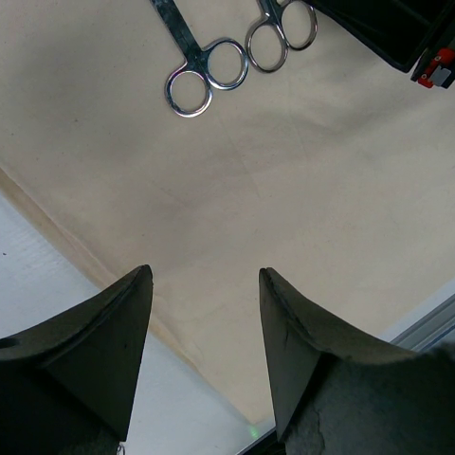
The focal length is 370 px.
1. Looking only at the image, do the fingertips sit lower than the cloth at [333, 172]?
Yep.
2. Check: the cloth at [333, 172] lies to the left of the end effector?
nope
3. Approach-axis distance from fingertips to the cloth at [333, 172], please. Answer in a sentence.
Moving straight along its axis, the tool tip reaches the level of the cloth at [333, 172] after 130 millimeters.
